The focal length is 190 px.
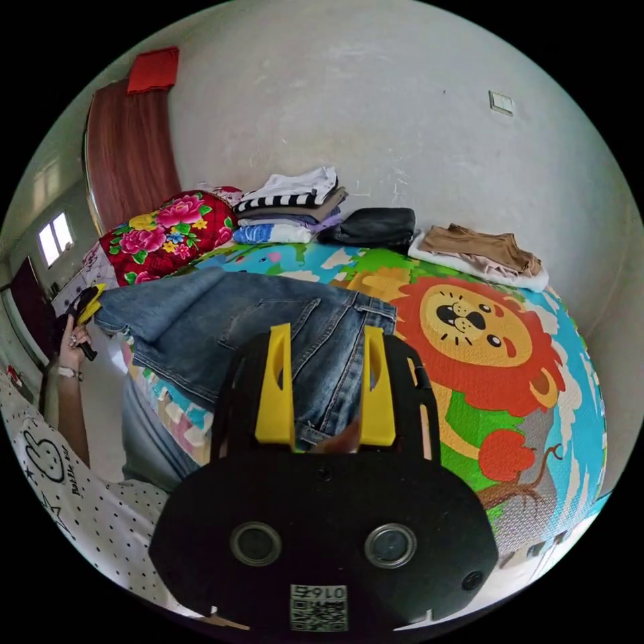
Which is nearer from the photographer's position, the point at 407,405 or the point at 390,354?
the point at 407,405

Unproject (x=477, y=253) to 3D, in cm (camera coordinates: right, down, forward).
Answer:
(44.1, -21.0, 41.2)

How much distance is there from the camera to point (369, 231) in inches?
21.28

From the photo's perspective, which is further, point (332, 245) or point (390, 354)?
point (332, 245)

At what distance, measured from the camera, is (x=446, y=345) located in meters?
0.260

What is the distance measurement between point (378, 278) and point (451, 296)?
17.4 cm

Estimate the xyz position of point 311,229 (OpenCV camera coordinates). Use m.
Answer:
(-0.049, -0.358, 0.648)

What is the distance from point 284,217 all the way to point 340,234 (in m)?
0.255

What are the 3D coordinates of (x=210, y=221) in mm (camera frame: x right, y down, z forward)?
(-540, -495, 715)

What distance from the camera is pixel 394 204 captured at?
712mm

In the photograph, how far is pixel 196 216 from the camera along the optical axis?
2.252 ft

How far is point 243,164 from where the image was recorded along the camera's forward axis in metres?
0.772

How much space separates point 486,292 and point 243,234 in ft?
2.863

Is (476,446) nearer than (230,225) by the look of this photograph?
Yes

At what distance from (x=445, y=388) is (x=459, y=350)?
8.0cm

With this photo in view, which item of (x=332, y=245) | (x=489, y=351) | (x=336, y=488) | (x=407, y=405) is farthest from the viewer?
(x=332, y=245)

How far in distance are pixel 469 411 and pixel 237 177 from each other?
1.371m

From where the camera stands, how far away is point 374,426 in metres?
0.062

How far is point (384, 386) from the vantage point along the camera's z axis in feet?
0.249

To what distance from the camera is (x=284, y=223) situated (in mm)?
653

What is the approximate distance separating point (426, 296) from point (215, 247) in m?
0.882

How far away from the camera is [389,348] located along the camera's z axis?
9.4 centimetres

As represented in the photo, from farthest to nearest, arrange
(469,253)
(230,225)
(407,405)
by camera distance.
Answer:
1. (230,225)
2. (469,253)
3. (407,405)
